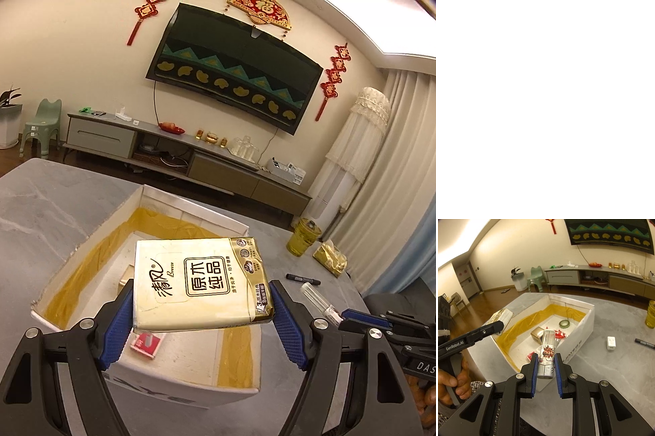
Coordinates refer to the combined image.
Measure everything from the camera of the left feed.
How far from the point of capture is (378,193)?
156.0 cm

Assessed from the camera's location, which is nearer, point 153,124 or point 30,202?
point 30,202

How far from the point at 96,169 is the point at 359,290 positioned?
102.91 inches

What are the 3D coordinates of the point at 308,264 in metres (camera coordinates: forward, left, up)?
(0.647, -0.313, -0.155)

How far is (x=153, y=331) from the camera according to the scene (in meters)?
0.087

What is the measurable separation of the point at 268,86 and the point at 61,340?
1.961 m

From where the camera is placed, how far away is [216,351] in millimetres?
278

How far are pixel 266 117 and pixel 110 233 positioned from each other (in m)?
1.782

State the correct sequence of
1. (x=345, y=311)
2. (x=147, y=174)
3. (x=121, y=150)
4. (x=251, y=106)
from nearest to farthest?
(x=345, y=311) < (x=121, y=150) < (x=251, y=106) < (x=147, y=174)

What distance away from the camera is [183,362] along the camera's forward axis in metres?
0.243

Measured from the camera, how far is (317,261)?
0.694m

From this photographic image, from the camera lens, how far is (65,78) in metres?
1.227

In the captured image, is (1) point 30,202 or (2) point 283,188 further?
(2) point 283,188

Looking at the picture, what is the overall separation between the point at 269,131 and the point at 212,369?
78.40 inches

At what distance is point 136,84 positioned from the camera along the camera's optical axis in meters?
1.450

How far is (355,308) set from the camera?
0.535 m

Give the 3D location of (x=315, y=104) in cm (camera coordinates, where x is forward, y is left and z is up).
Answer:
(171.7, -101.5, 116.4)
